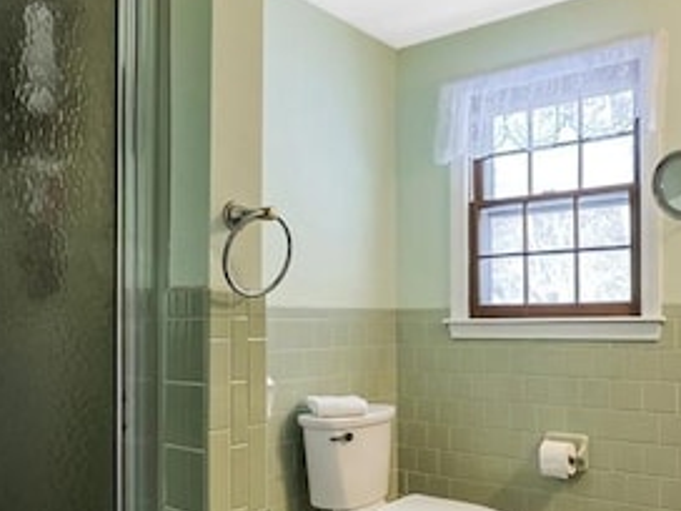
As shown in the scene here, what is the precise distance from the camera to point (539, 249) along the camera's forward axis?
112 inches

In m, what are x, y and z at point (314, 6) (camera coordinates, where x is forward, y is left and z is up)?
(2.85, 0.10, 0.92)

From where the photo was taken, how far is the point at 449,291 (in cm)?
298

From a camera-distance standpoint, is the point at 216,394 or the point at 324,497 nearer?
the point at 216,394

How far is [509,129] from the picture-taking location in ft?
9.63

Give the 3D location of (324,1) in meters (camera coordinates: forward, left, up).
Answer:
(2.84, 0.06, 0.94)

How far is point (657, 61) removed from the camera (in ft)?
8.44

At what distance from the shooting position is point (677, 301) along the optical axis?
8.08 ft

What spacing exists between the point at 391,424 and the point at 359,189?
96 cm

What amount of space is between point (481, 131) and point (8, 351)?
86.9 inches

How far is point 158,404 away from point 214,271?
27 cm

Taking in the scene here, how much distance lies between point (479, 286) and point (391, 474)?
879mm

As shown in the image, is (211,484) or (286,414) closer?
(211,484)

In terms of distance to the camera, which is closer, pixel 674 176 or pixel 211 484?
pixel 211 484

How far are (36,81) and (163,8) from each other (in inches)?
10.9

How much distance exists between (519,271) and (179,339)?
1883 millimetres

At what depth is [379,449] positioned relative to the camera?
2.57 meters

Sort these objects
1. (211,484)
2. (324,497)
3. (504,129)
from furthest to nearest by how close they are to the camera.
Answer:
(504,129) → (324,497) → (211,484)

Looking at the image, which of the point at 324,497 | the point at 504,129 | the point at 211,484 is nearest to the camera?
the point at 211,484

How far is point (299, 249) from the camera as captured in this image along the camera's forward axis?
8.73 feet

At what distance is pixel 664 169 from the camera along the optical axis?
98.9 inches

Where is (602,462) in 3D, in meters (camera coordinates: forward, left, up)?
(2.54, -0.96, -0.76)

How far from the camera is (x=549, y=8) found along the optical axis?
2.84 meters
